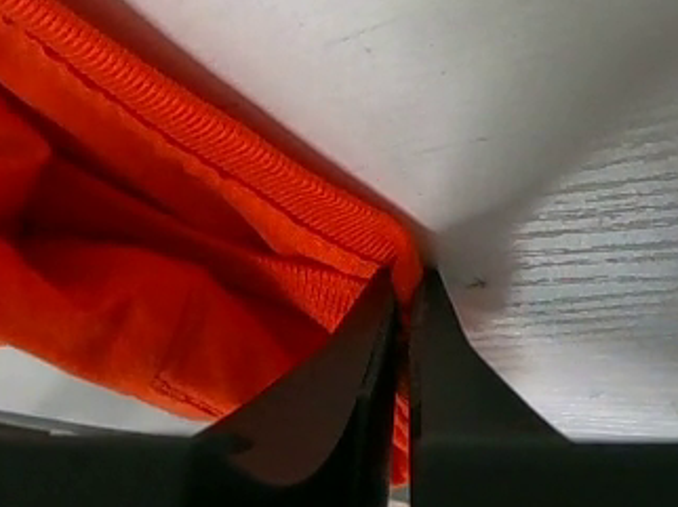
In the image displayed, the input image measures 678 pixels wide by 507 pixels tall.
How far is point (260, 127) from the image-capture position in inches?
4.83

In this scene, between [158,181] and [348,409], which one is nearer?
[348,409]

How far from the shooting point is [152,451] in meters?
0.035

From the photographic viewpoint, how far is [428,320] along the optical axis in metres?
0.116

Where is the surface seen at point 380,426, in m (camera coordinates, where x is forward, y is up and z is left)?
(0.082, -0.017, -0.004)

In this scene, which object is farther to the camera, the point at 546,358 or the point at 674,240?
the point at 546,358

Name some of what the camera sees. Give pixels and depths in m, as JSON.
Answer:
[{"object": "hem", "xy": [192, 116], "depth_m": 0.123}]

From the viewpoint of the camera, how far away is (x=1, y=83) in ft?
0.462

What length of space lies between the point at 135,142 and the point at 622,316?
0.271ft

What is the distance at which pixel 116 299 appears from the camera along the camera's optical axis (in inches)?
6.29

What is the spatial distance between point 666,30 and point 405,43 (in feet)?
0.101

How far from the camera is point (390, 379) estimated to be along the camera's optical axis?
9.5cm

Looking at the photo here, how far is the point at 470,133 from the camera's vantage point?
10.4 cm

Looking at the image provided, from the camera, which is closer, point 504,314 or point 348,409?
point 348,409

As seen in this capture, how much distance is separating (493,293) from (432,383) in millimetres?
50

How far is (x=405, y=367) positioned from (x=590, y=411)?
8.3 centimetres

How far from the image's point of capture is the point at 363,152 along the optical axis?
11.9 cm

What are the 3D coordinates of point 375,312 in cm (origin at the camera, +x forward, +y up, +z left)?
(12.1, -0.8, -0.6)
